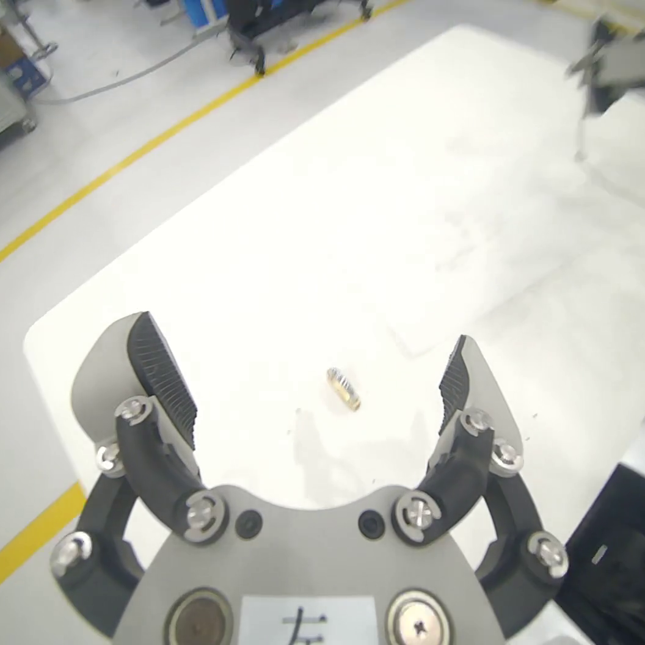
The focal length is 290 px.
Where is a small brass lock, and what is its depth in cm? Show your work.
Position in the image: (343, 389)
Edges: (329, 369), (358, 407)
Apparent size = sqrt((358 - 329)^2 + (407 - 369)^2) = 48 px
Actual size: about 5.0 cm
Depth = focal length * actual size / apparent size = 290 * 5.0 / 48 = 30.2 cm
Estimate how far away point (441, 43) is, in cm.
54.5
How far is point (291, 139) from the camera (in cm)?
47.3
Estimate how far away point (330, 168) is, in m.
0.44
